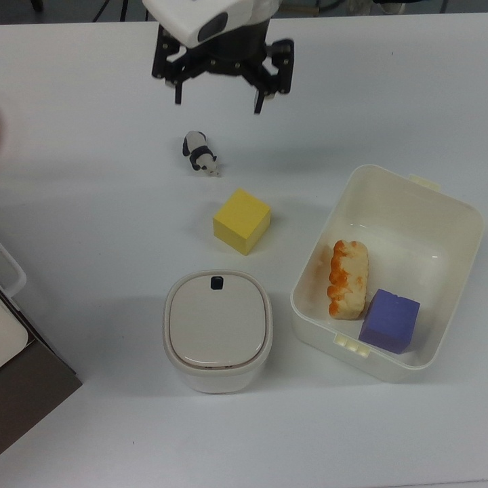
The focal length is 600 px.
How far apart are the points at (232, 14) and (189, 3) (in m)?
0.038
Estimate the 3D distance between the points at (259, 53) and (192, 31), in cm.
13.2
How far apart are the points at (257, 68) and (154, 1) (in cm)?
17.4
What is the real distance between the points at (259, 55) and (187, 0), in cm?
13.1
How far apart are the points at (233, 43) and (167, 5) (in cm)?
8.5
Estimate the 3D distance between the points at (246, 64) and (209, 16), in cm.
13.4
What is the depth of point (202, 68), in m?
0.635
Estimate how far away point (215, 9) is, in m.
0.505
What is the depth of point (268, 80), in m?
0.674
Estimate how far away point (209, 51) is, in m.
0.589
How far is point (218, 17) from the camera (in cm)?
50.9
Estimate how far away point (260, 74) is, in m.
0.659
